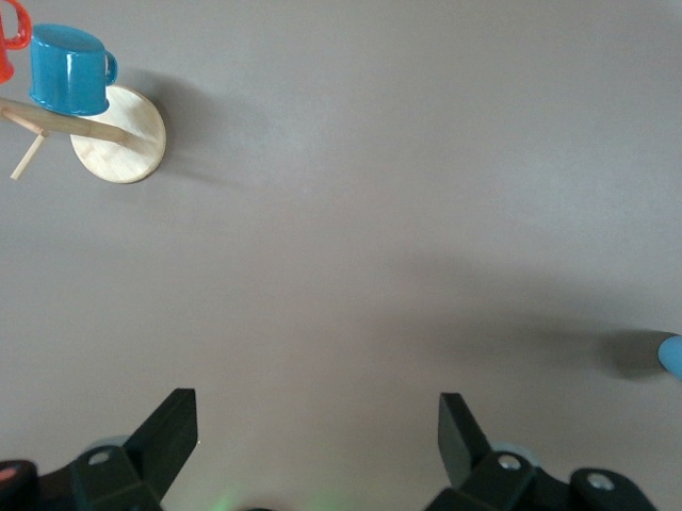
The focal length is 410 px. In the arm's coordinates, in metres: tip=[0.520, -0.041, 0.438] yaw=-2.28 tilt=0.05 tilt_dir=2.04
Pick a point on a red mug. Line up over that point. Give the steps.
Red mug: at (19, 42)
Where the gripper would land: (342, 262)
Error right in the image ~ -0.273 m
Error up in the image ~ 0.232 m
Image right, in the arm's axes = (cos(yaw), sin(yaw)) = (cos(-2.28), sin(-2.28)) = (-0.651, -0.759)
Image up, in the arm's axes = (-sin(yaw), cos(yaw)) = (0.759, -0.651)
Move = error right * image right + error up * image up = -0.273 * (-0.651, -0.759) + 0.232 * (0.759, -0.651) = (0.354, 0.056) m
Target = tip + move = (0.520, -0.041) + (0.354, 0.056) = (0.874, 0.015) m
Length of the move = sqrt(0.354**2 + 0.056**2) = 0.358 m
Lined up already (within 0.02 m)? 0.358 >= 0.02, so no
